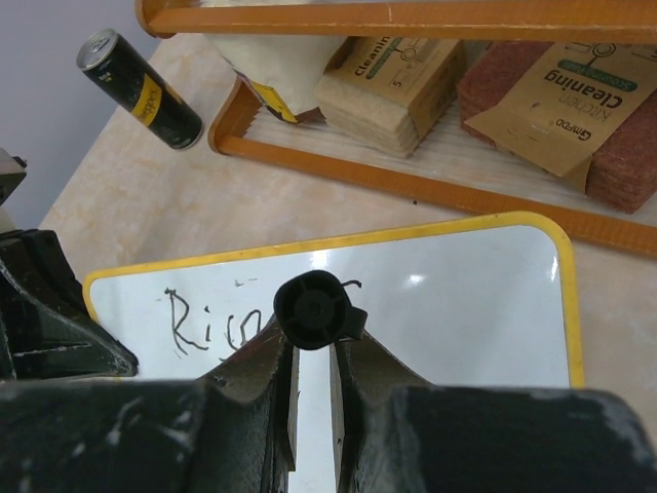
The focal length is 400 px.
Prompt: whats closer to the camera the spot at (x=620, y=331) or the spot at (x=307, y=146)
Tell me briefly.
Response: the spot at (x=620, y=331)

Prompt: From the camera, how far is the spot at (x=117, y=344)? Tell me briefly.
Response: I'd say 28.1 centimetres.

Prompt: I'd like to know how much farther the spot at (x=391, y=192) is than the spot at (x=651, y=127) from where the camera is. Tell me briefly.
Response: The spot at (x=391, y=192) is 12.5 centimetres farther back.

Prompt: Say which is more distant from the camera: the spot at (x=104, y=304) or the spot at (x=248, y=350). Tell me briefly.
Response: The spot at (x=104, y=304) lies farther out.

Prompt: If I drew a straight line from the spot at (x=248, y=350) to the spot at (x=391, y=192), how long would it be? Tell me briefly.
Response: Roughly 28.4 centimetres.

